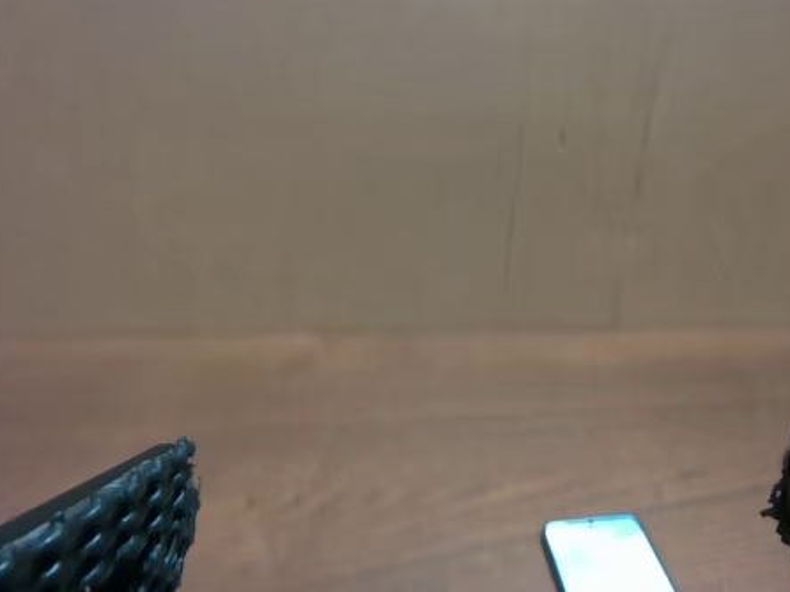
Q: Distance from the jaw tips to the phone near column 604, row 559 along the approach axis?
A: 0.200 meters more.
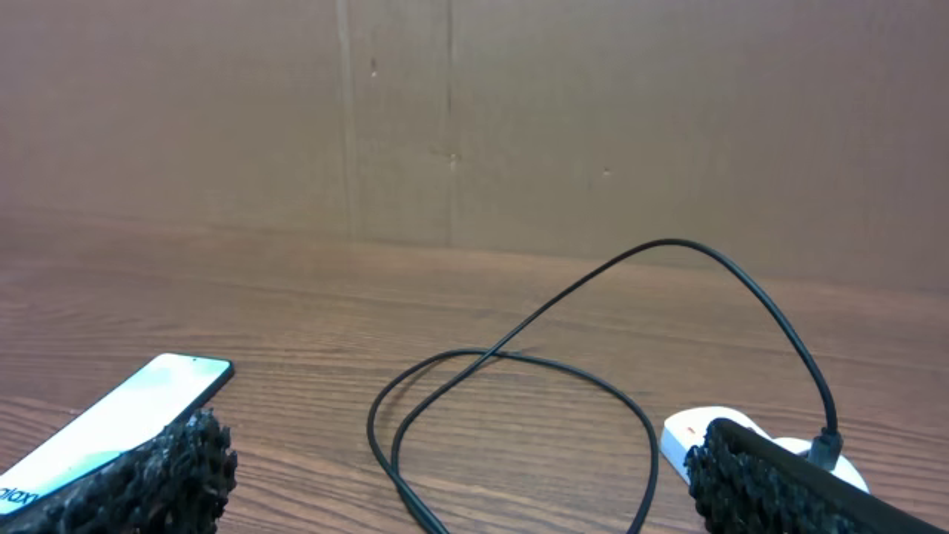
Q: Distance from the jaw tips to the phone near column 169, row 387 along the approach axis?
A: 0.232 meters more.
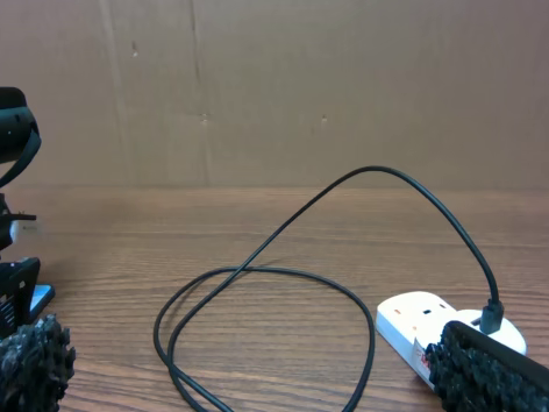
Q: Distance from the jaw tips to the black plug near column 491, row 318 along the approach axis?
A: 0.125 meters more.
